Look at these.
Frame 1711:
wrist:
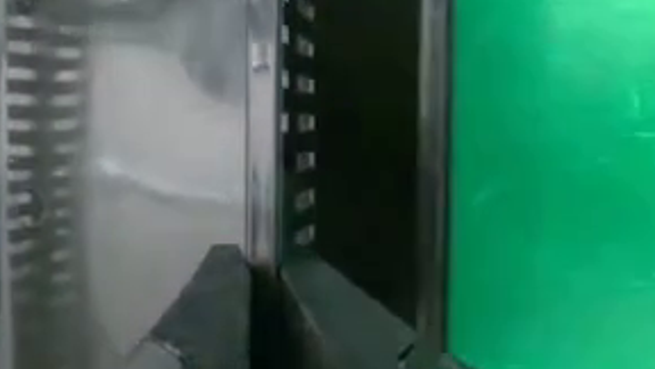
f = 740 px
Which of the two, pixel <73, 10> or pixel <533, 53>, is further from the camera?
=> Pixel <533, 53>
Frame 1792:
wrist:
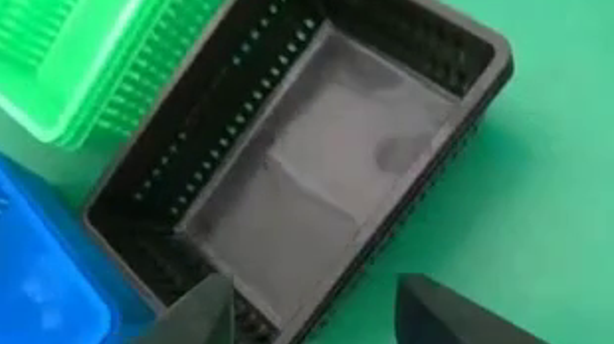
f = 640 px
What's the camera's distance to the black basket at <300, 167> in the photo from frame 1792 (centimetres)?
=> 31 cm
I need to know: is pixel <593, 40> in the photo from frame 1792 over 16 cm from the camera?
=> Yes
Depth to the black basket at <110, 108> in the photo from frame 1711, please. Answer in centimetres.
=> 16 cm
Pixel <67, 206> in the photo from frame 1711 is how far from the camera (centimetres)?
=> 16 cm
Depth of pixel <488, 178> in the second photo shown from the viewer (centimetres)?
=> 28 cm
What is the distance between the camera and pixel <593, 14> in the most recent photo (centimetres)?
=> 28 cm
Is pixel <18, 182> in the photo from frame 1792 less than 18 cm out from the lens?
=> No
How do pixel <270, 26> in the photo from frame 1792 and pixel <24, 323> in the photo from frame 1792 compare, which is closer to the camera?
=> Pixel <270, 26> in the photo from frame 1792
